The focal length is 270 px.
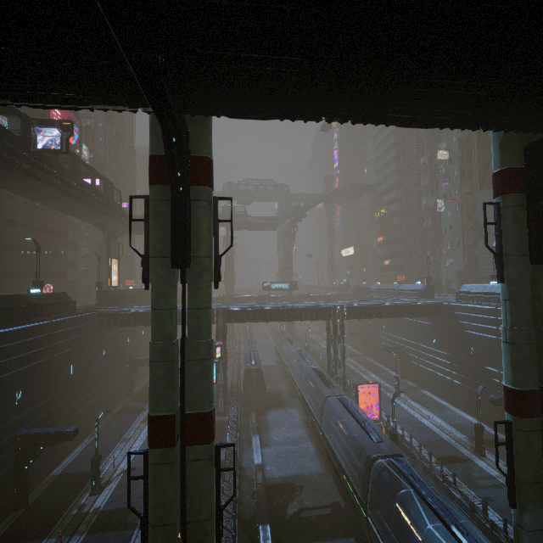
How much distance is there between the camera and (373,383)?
85.8 ft

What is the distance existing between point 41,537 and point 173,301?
738 inches

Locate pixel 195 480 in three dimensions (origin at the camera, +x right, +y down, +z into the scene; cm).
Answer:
(-259, 713, 926)

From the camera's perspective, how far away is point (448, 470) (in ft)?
68.6

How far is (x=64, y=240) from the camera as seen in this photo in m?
40.1

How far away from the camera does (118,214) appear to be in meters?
35.2

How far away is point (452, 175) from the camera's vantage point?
155ft

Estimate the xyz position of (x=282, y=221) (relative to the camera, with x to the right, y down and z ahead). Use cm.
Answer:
(288, -1268, 6819)

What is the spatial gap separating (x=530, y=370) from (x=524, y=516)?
225 inches

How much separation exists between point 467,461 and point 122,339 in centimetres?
3791

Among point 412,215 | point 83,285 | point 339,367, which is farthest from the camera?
point 412,215

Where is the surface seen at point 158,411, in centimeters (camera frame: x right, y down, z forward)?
(-385, 477, 923)

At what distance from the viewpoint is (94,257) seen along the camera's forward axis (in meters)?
49.4

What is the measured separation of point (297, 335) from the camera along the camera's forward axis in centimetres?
7038

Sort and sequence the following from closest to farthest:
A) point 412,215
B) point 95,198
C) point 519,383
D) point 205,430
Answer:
point 205,430
point 519,383
point 95,198
point 412,215

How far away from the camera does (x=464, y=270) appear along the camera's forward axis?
45.2 m

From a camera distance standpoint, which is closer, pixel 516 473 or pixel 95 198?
pixel 516 473

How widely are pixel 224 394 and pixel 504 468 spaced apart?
2501 cm

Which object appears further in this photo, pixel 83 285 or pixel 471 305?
pixel 83 285

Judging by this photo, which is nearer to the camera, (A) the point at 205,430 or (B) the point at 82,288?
(A) the point at 205,430

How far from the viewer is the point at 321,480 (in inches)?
848

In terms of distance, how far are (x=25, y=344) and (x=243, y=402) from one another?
69.9ft

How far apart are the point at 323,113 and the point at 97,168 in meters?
55.2
